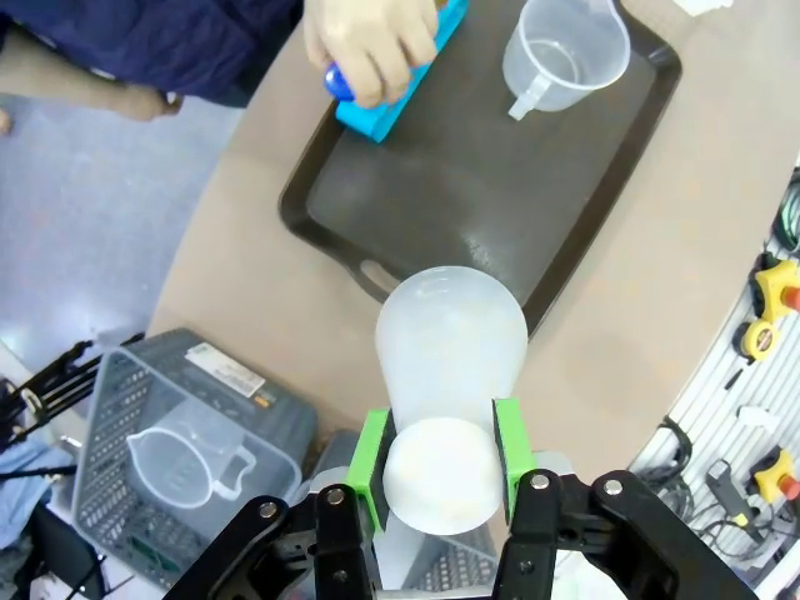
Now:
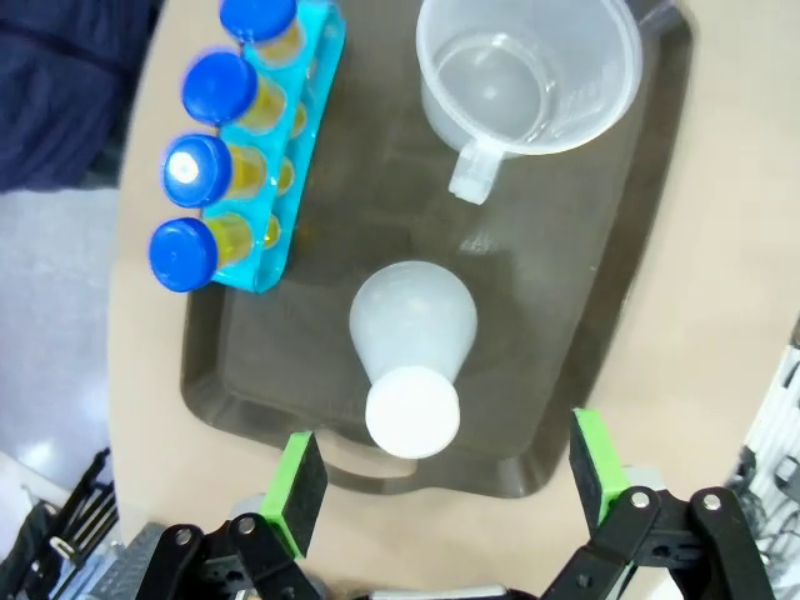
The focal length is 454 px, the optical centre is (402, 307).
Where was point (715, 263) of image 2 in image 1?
[671, 228]
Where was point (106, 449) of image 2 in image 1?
[90, 341]
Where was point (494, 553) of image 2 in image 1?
hidden
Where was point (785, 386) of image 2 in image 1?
[726, 389]
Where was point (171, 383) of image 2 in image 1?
[263, 202]
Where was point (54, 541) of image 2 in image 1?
[25, 393]
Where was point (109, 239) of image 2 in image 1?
[160, 147]
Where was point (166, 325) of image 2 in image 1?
[278, 158]
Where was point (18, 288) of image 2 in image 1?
[55, 168]
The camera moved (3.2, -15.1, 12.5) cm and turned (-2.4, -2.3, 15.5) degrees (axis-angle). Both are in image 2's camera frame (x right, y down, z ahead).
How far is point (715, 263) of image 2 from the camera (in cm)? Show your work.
Same point in image 1: (671, 228)
Lens distortion: too large to triangulate
Depth by eye: about 30.0 cm
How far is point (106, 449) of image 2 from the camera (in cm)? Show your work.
Same point in image 1: (90, 341)
Lens distortion: too large to triangulate
Depth by eye: about 139.5 cm
